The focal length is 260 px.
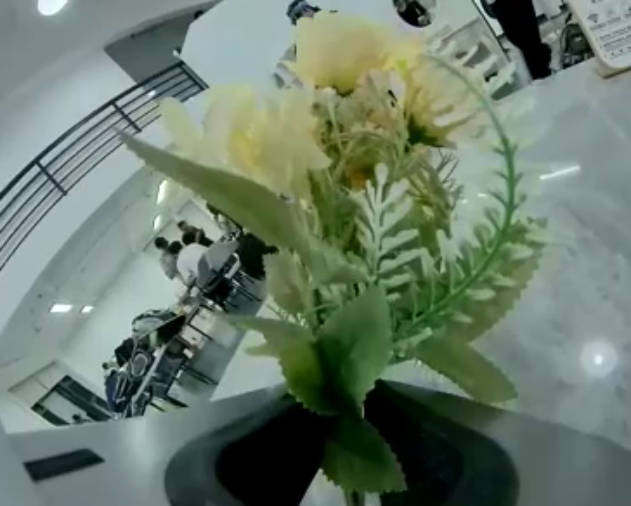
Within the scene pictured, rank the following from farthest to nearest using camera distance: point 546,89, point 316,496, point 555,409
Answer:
1. point 546,89
2. point 316,496
3. point 555,409

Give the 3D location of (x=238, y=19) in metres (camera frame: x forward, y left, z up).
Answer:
(2.888, 1.150, 3.202)

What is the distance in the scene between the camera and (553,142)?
19.6 centimetres

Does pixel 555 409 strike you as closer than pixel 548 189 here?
Yes

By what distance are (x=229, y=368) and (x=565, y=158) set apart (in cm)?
52.5

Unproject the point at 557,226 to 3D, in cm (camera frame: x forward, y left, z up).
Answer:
(14.7, -17.9, 2.0)

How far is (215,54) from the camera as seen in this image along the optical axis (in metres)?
3.419

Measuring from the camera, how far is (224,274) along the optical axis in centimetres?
303.0

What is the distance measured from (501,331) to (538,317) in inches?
0.97

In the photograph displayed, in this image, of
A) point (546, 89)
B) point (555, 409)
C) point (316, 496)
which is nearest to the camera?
point (555, 409)

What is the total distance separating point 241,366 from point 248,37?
4221 millimetres

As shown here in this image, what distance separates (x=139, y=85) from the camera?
3.638 metres

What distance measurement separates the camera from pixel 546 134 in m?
0.210

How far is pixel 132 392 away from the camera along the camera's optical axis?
141.5cm

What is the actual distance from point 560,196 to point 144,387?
207.2cm

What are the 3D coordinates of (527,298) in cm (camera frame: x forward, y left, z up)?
(13.7, -13.7, -3.0)

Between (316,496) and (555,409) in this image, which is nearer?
(555,409)

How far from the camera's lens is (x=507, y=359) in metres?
0.124

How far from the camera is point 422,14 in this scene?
208.5cm

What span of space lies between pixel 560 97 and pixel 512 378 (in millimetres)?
360

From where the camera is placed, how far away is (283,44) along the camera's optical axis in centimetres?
294.2

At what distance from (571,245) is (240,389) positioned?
0.396m
